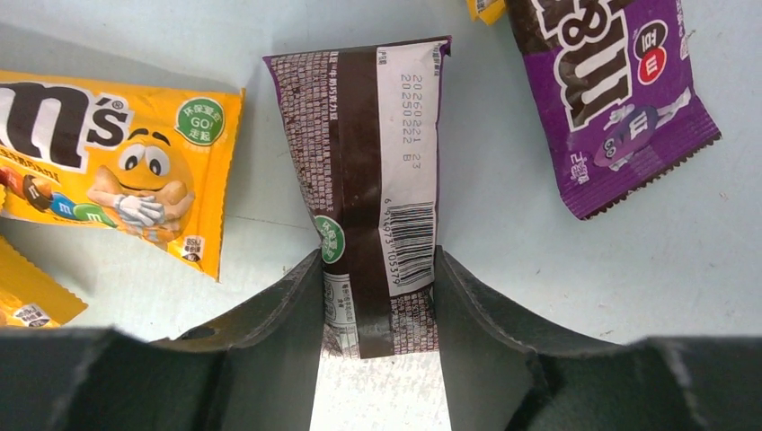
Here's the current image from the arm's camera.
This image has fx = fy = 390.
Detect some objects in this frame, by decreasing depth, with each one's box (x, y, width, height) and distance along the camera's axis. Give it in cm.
- yellow candy packet: [0, 237, 87, 91]; 13.3 cm
- purple candy packet: [509, 0, 212, 219]; 13.0 cm
- yellow candy packet: [0, 71, 244, 208]; 12.4 cm

